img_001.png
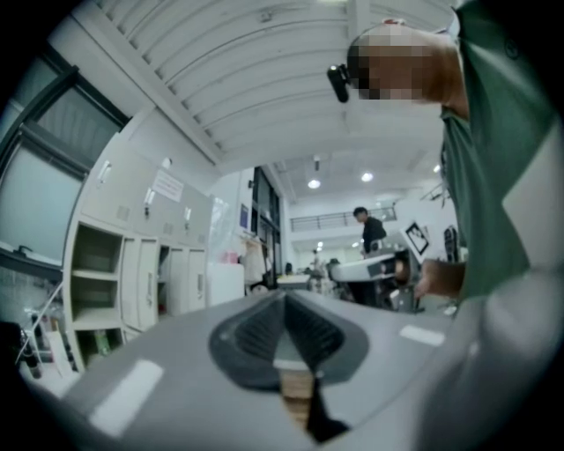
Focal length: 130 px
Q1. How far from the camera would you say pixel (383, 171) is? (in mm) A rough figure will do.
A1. Around 4802 mm

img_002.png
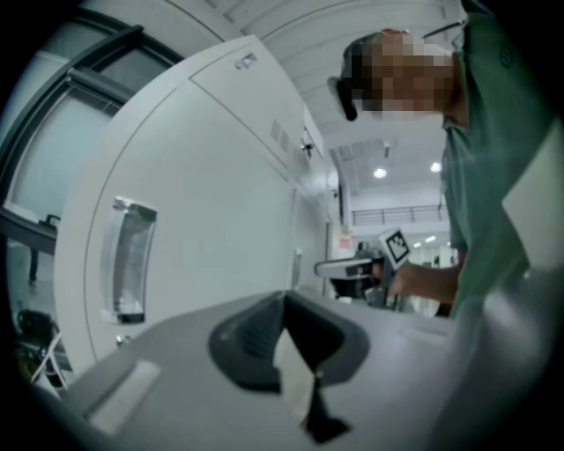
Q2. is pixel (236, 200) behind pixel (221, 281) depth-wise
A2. Yes

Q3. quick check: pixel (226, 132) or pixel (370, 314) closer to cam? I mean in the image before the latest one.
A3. Pixel (370, 314)

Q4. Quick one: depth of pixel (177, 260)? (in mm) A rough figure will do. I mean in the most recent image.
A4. Around 107 mm

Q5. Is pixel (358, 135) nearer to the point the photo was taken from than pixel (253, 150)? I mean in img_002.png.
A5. No

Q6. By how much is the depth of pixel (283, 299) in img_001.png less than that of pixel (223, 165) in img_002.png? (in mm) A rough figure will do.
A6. 55 mm

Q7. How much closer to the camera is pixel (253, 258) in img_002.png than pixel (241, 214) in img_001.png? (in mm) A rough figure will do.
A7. 2241 mm

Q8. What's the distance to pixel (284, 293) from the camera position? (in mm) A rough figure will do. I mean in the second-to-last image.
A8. Around 104 mm

